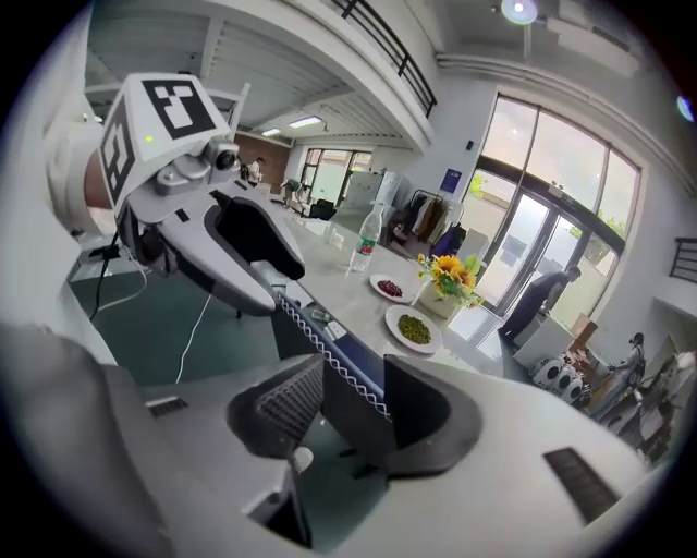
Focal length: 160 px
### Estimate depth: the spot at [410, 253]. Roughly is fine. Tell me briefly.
3.3 meters.

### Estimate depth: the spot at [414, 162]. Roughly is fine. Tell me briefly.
3.1 meters.

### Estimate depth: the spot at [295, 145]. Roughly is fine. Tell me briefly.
5.4 meters.

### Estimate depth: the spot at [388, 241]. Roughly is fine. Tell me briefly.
3.5 meters.

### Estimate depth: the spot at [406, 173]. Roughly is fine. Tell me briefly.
3.3 meters.

